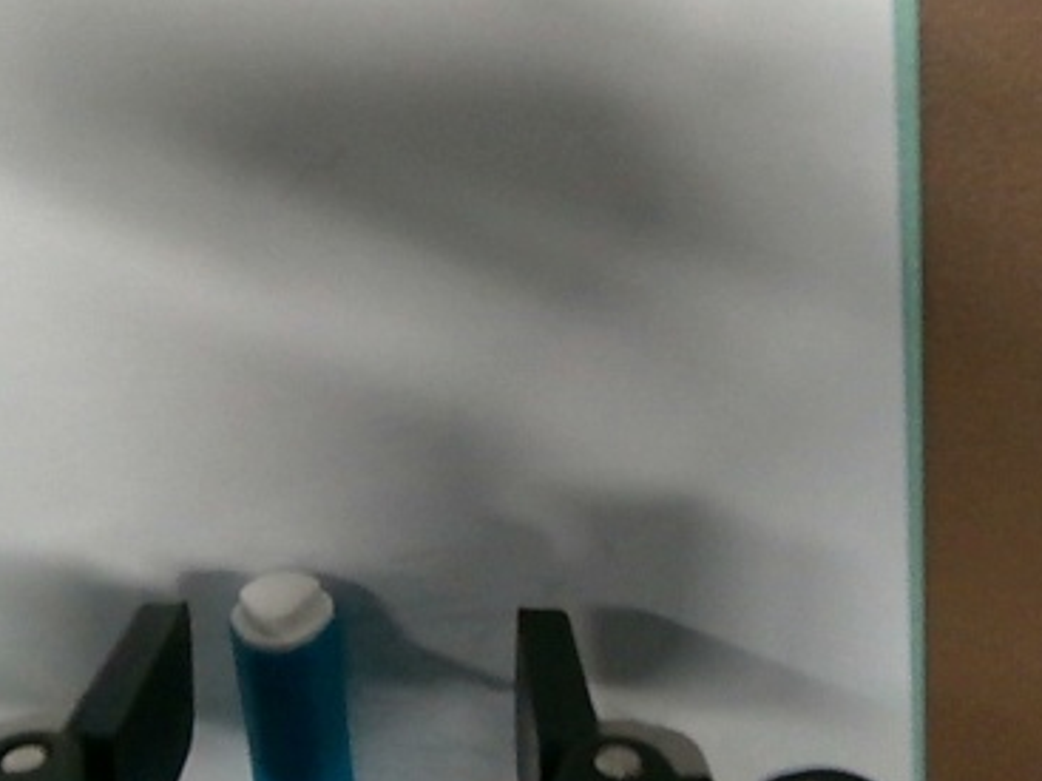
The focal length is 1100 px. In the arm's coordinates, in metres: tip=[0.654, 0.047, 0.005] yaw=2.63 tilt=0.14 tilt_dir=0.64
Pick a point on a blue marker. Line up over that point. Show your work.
Blue marker: pixel (299, 776)
Where the gripper would land: (363, 656)
Gap right in the image ≈ -0.009 m
Gap up in the image ≈ -0.015 m
Image right, in the arm's axes = (cos(yaw), sin(yaw)) = (cos(2.63), sin(2.63)) = (-0.872, 0.490)
Image up, in the arm's axes = (-sin(yaw), cos(yaw)) = (-0.490, -0.872)
Move = gap right × image right + gap up × image up = -0.009 × (-0.872, 0.490) + (-0.015) × (-0.490, -0.872) = (0.015, 0.009) m
Target = tip + move = (0.654, 0.047) + (0.015, 0.009) = (0.669, 0.056) m
Distance to move = √(0.015² + 0.009²) = 0.017 m
Lined up before the move (within 0.02 m)? 0.017 < 0.02, so yes
